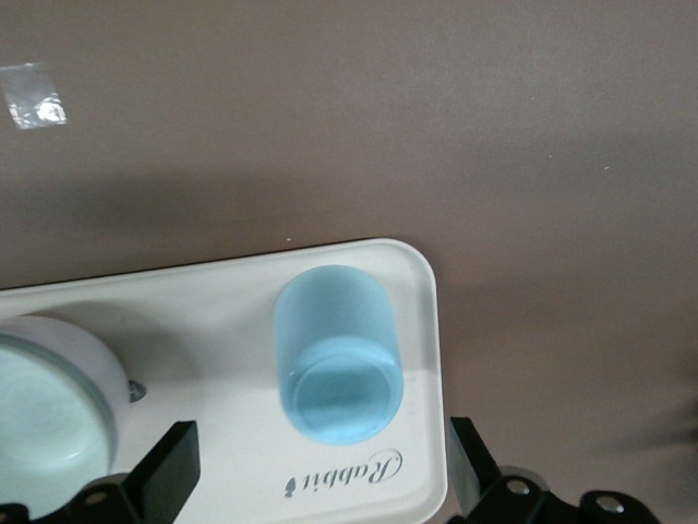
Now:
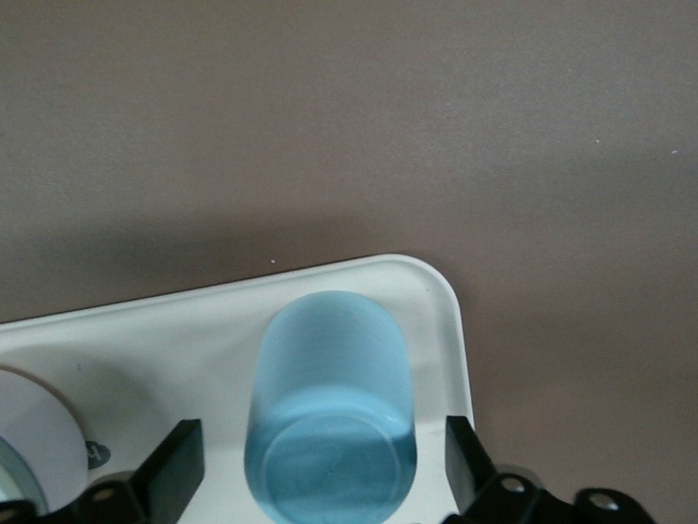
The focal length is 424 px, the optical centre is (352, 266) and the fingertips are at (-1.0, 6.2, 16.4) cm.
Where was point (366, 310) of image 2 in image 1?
[364, 282]
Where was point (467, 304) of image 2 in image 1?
[441, 279]
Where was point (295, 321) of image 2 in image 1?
[308, 289]
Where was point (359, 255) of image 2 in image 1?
[358, 238]
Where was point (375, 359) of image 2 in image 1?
[376, 319]
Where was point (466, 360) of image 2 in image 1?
[438, 324]
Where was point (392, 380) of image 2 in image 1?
[388, 334]
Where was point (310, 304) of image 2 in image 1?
[319, 275]
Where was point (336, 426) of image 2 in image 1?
[349, 363]
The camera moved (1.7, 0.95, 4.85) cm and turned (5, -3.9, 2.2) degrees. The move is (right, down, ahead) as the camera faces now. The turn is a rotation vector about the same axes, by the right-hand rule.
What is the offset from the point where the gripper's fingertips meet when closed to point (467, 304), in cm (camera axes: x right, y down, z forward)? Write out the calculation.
Match in image 1: (441, 279)
Lens distortion: small
Without the rotation = (441, 279) rotated by (-5, 3.9, -2.2) degrees = (473, 313)
Shift in y = 313 - 304 = 9 px, too small to triangulate
Depth ≈ 21.4 cm
Right of the camera = (x - centre x) · depth / focal length = (467 - 352) · 21.4 / 424 = 5.8 cm
Down from the camera = (y - centre y) · depth / focal length = (304 - 266) · 21.4 / 424 = 1.9 cm
Offset = (right, down, depth) - fingertips = (5.8, 1.9, 21.4) - (-1.0, 6.2, 16.4) = (6.8, -4.3, 5.0) cm
Between the fingers? no
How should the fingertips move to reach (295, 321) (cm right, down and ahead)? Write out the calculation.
Match in image 1: (308, 289)
Lens distortion: small
Without the rotation = (308, 289) rotated by (-5, 3.9, -2.2) degrees = (338, 327)
Shift in x = 338 - 295 = 43 px
Pixels from centre = 338 - 352 = -14 px
Depth = (focal length · move right - pixels from centre · move ahead) / shift = (424 · 1.7 - (-14) · 4.85) / 43 = (720.8 - (-67.9)) / 43 = 788.7 / 43 = 18.3 cm
Right of the camera = (x - centre x) · depth / focal length = (295 - 352) · 18.3 / 424 = -2.5 cm
Down from the camera = (y - centre y) · depth / focal length = (321 - 266) · 18.3 / 424 = 2.4 cm
Offset = (right, down, depth) - fingertips = (-2.5, 2.4, 18.3) - (-1.0, 6.2, 16.4) = (-1.5, -3.8, 1.9) cm
Between the fingers? no
